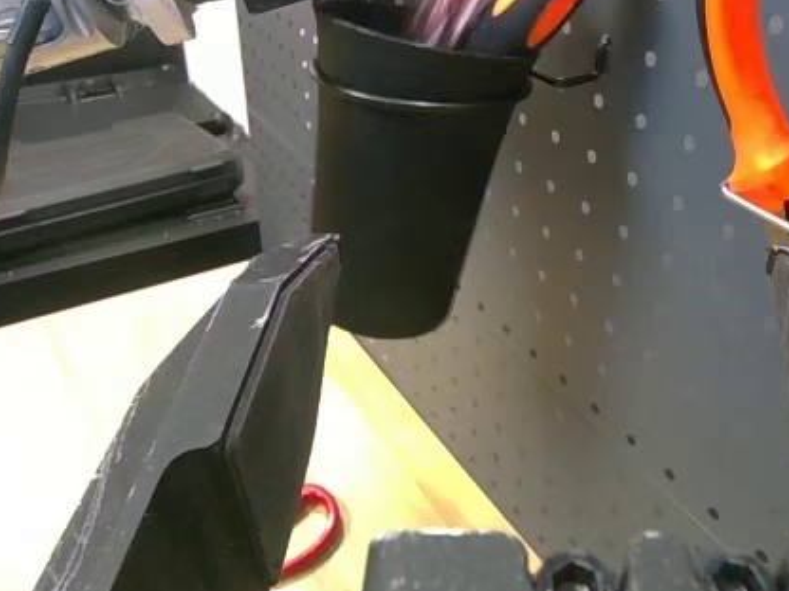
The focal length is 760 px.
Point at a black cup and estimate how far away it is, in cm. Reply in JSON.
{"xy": [412, 116], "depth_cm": 25.2}
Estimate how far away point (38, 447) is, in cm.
49.3
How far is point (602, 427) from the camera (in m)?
0.359
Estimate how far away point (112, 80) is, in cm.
134.0
